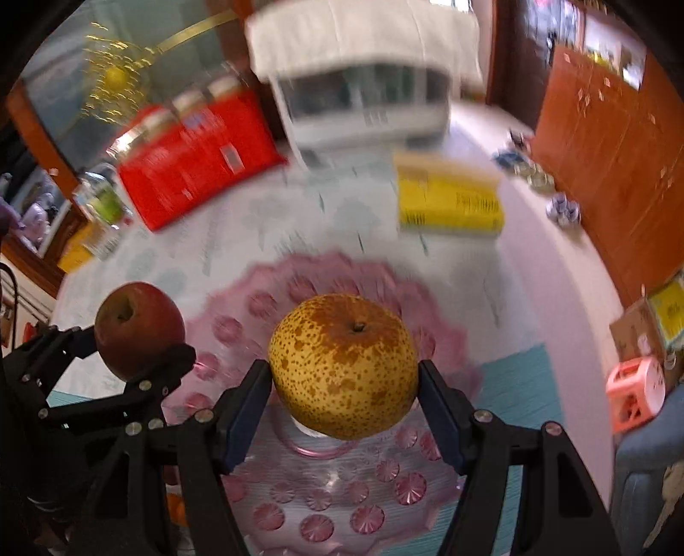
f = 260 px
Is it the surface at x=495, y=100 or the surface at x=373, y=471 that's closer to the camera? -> surface at x=373, y=471
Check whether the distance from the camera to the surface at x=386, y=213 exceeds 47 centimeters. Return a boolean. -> false
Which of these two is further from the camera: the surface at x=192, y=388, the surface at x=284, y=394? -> surface at x=192, y=388
